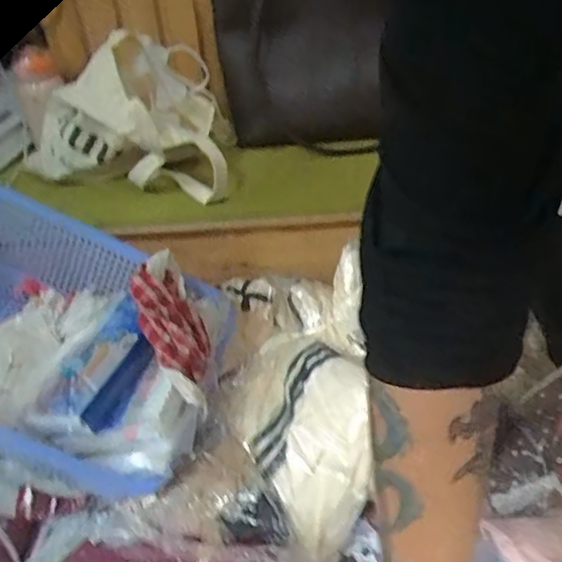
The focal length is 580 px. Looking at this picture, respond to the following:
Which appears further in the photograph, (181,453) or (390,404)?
(181,453)

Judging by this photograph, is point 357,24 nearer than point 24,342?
No

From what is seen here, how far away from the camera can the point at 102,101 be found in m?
0.651

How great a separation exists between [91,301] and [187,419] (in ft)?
0.722

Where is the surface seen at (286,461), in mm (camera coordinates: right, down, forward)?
(5, 193, 621)

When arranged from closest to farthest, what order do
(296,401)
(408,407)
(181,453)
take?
(408,407) < (181,453) < (296,401)

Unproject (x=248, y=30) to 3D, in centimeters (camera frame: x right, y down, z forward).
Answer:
(-4.2, -32.2, 74.7)

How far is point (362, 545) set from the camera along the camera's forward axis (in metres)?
0.648

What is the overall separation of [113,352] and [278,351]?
0.210 meters

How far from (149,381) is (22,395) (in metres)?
0.142

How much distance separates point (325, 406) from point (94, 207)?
38.0 cm

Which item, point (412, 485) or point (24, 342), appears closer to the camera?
point (412, 485)

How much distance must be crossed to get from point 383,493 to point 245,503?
0.251 m

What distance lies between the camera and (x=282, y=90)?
774mm

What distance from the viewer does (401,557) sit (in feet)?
1.194

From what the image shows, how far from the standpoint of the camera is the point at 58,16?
0.766 meters

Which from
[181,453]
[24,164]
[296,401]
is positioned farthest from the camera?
[24,164]

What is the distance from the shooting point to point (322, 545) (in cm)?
60.4

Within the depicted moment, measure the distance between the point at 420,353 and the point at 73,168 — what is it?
549 millimetres

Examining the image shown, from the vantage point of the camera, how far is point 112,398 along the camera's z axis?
0.595 meters

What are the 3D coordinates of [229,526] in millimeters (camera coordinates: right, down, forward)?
(-50, 241, 569)

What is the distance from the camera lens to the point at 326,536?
60.4cm

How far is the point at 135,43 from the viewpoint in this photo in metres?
0.720
